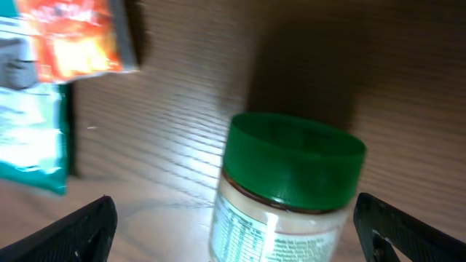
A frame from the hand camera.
Tell me whether the jaws would still fall short of the green packet at [34, 127] once pushed 4.9 cm along their axis. (yes/no)
yes
Give the fingertip-relative position of the green lid at [293, 159], gripper frame. Reply in plain English.
2.5 cm to the right, 2.1 cm up and 0.9 cm forward, gripper frame.
the move, not forward, that aims the claw at the green packet at [34, 127]? Reply in plain English.
14.4 cm to the left and 0.2 cm up, then it's aligned.
